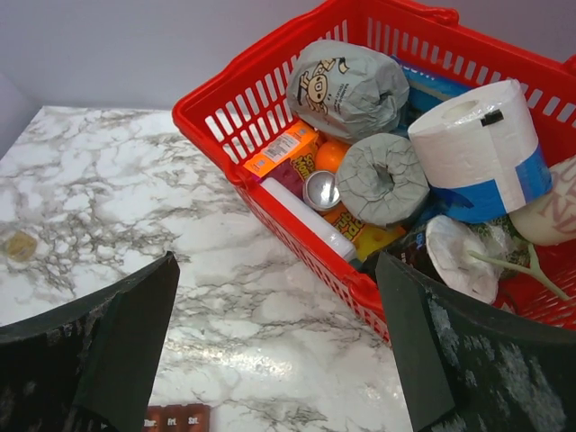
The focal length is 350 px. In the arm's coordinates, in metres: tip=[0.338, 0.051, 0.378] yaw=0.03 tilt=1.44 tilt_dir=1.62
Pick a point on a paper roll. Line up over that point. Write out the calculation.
Paper roll: at (474, 143)
Where the gripper would land: (330, 383)
Offset right in the picture: about 0.156 m
Offset up in the picture: about 0.160 m
Picture right, in the arm's axes = (cos(yaw), sin(yaw)) = (cos(0.03), sin(0.03)) = (1.000, 0.030)
Picture up, in the arm's axes = (-sin(yaw), cos(yaw)) = (-0.030, 1.000)
Move = offset right * picture right + offset up * picture up = 0.156 * (1.000, 0.030) + 0.160 * (-0.030, 1.000) = (0.151, 0.165) m
Target = tip + move = (0.338, 0.051) + (0.151, 0.165) = (0.489, 0.216) m
Distance to move = sqrt(0.151^2 + 0.165^2) = 0.224 m
Lined up before the move (within 0.02 m)? 0.224 >= 0.02, so no
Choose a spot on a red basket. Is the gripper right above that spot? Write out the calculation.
Red basket: at (248, 121)
Where the gripper would land: (330, 383)
Offset right in the picture: about -0.077 m
Offset up in the picture: about 0.302 m
Picture right, in the arm's axes = (cos(yaw), sin(yaw)) = (cos(0.03), sin(0.03)) = (1.000, 0.030)
Picture up, in the arm's axes = (-sin(yaw), cos(yaw)) = (-0.030, 1.000)
Move = offset right * picture right + offset up * picture up = -0.077 * (1.000, 0.030) + 0.302 * (-0.030, 1.000) = (-0.086, 0.300) m
Target = tip + move = (0.338, 0.051) + (-0.086, 0.300) = (0.252, 0.351) m
Distance to move = sqrt((-0.086)^2 + 0.300^2) = 0.312 m
Lined up (within 0.02 m)? 0.312 >= 0.02, so no
